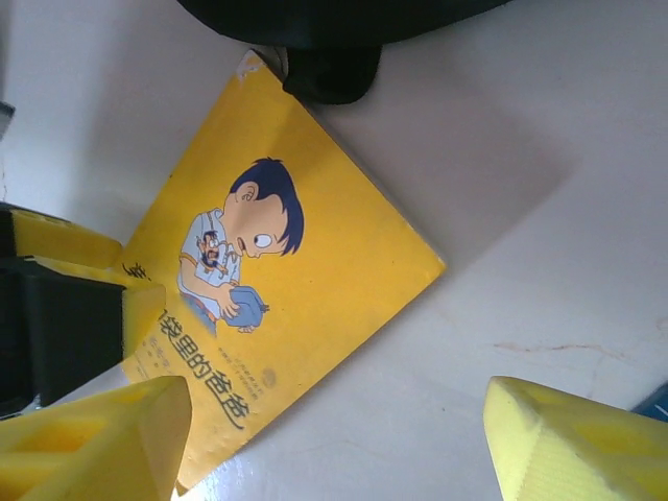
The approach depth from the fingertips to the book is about 111 millimeters.
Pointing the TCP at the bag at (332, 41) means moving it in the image up.
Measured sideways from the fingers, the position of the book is 26 millimeters left.
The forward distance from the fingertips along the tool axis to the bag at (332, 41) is 125 millimeters.
